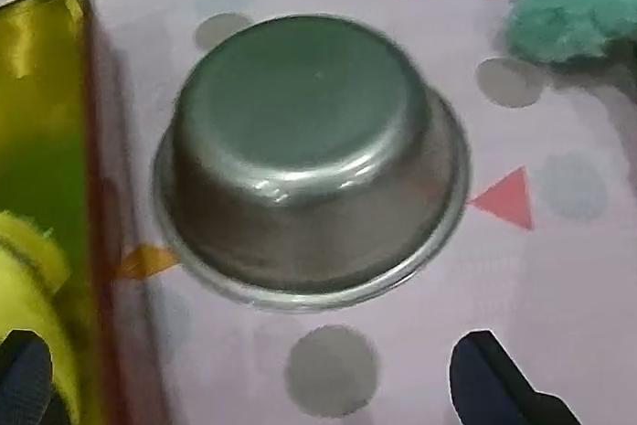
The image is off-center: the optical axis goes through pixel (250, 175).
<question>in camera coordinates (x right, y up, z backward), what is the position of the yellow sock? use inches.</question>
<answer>(-3.2, -1.4, -6.8)</answer>
